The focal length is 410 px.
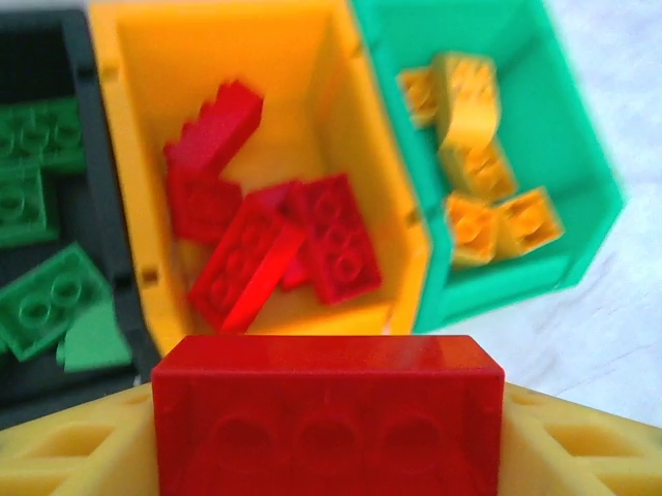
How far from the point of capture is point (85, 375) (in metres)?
0.197

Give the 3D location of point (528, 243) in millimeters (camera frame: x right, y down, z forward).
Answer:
(121, -4, 241)

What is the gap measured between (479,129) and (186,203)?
0.585 ft

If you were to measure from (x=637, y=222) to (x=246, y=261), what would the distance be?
0.309 metres

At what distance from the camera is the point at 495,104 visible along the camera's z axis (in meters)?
0.249

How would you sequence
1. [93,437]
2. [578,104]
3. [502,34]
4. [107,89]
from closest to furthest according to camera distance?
1. [93,437]
2. [107,89]
3. [578,104]
4. [502,34]

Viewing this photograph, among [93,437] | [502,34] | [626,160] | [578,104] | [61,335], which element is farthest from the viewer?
[626,160]

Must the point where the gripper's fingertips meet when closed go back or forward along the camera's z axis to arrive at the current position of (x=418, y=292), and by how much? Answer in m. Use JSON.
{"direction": "forward", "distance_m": 0.105}

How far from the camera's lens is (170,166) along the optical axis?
0.210m

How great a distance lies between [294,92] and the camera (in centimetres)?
25.7

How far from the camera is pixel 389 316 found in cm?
20.9

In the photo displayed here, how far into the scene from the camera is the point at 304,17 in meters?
0.201

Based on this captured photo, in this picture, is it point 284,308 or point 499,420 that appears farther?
point 284,308

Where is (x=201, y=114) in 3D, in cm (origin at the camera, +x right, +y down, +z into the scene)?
(-6.8, -7.4, 22.2)

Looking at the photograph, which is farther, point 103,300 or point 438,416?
point 103,300

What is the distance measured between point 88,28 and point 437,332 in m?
0.241

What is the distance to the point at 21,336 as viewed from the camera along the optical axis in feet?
0.617

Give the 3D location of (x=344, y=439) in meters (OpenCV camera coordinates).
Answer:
(0.004, 0.034, 0.072)

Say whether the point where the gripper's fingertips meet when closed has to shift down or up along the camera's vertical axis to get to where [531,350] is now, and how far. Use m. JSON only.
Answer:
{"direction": "down", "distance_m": 0.033}

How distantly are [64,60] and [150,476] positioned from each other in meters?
0.190

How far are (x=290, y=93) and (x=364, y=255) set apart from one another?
118 millimetres

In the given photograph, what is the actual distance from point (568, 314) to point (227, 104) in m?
0.266

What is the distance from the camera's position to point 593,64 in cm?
34.2

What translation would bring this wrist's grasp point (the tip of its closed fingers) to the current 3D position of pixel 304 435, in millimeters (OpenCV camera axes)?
(-4, -2, -21)

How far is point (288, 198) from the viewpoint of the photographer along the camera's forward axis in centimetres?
22.8

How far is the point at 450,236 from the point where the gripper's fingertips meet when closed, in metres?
0.116
